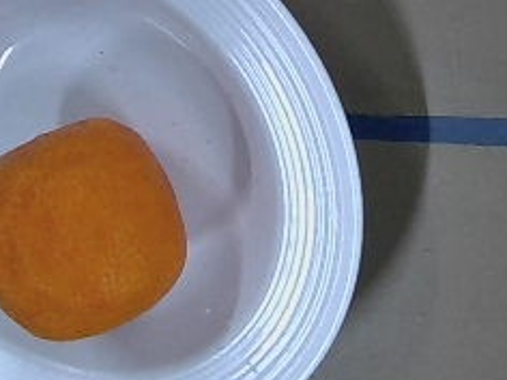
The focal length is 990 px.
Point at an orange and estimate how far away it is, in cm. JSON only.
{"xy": [76, 228], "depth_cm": 31.6}
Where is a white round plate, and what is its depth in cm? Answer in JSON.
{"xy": [20, 5], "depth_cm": 35.5}
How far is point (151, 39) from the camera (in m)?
0.35
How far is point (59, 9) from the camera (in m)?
0.35
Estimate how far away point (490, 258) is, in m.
0.35
